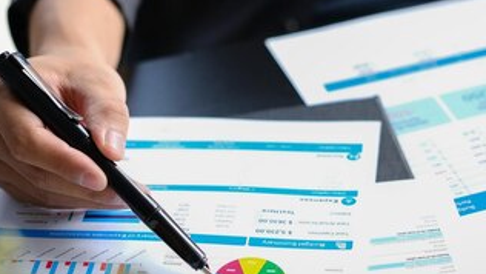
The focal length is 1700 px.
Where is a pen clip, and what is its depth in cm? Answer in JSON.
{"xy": [46, 88], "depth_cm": 74.1}
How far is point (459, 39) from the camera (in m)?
0.844
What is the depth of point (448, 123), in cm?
77.7
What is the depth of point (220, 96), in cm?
80.9
